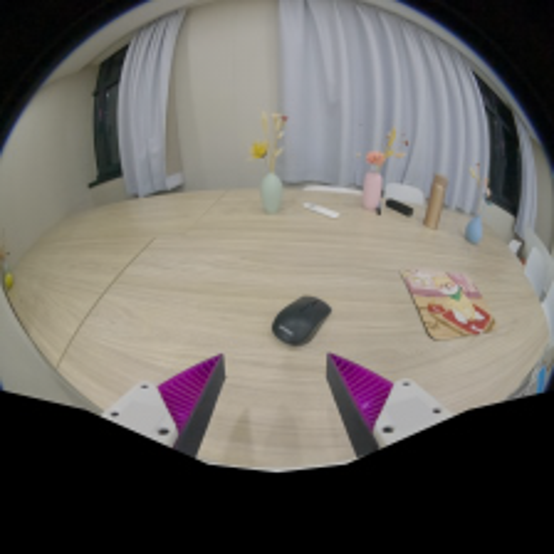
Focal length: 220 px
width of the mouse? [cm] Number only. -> 5.2
